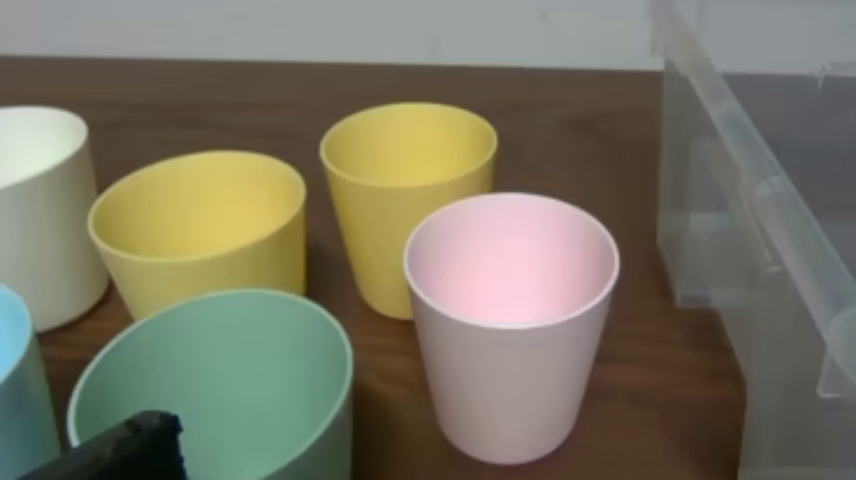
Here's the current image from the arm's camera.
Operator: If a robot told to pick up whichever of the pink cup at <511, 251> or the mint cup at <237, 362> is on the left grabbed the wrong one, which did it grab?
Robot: The pink cup
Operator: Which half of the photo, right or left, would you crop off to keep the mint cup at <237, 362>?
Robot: Right
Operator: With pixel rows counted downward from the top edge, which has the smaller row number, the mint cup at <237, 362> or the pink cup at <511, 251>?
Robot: The pink cup
